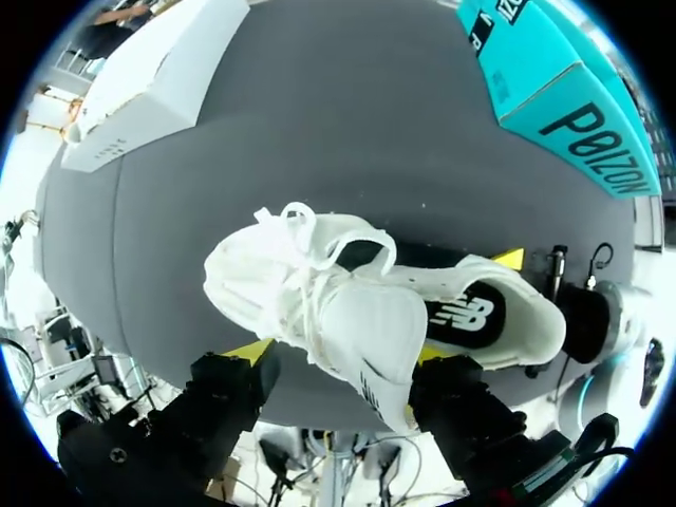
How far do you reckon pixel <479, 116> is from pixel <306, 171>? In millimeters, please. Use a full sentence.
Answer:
distance from pixel <479, 116> to pixel <306, 171> is roughly 212 millimeters
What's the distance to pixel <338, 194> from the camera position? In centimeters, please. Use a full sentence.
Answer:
Measured from the camera, pixel <338, 194> is 20.2 centimeters away.
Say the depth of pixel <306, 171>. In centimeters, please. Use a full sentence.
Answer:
Pixel <306, 171> sits 20.1 centimeters from the camera.
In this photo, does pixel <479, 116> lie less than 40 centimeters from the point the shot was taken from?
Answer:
Yes
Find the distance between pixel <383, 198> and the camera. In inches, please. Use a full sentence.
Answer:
The camera is separated from pixel <383, 198> by 7.9 inches.
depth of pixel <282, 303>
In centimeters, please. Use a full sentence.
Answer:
From where the picture was taken, pixel <282, 303> is about 13.4 centimeters away.
